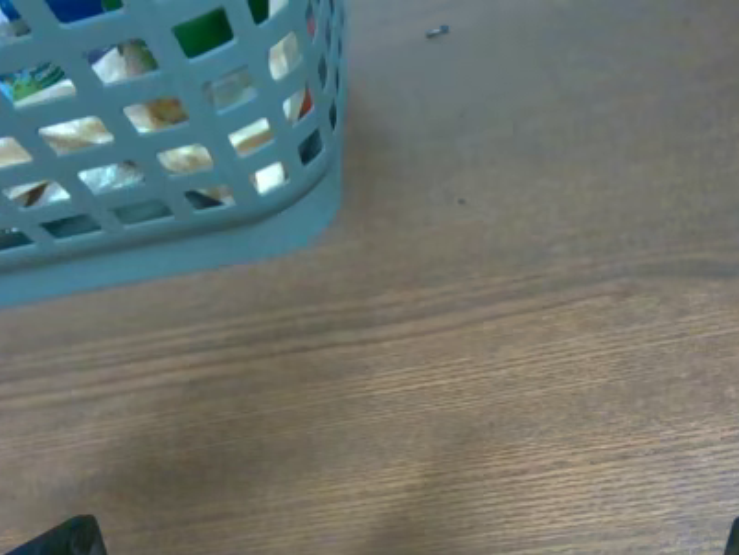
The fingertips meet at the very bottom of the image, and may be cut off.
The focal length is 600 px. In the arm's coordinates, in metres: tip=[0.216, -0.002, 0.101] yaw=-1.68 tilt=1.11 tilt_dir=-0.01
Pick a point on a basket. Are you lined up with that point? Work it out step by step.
Basket: at (227, 201)
Spot straight below the gripper: below the image
Gap right in the image ≈ -0.110 m
Gap up in the image ≈ 0.193 m
Image right, in the arm's axes = (cos(yaw), sin(yaw)) = (cos(-1.68), sin(-1.68)) = (-0.109, -0.994)
Image up, in the arm's axes = (-sin(yaw), cos(yaw)) = (0.994, -0.109)
Move = gap right × image right + gap up × image up = -0.110 × (-0.109, -0.994) + 0.193 × (0.994, -0.109) = (0.204, 0.088) m
New position = tip + move = (0.216, -0.002) + (0.204, 0.088) = (0.420, 0.086) m
Length of the move = √(0.204² + 0.088²) = 0.222 m
Lined up (within 0.02 m)? 0.222 ≥ 0.02, so no
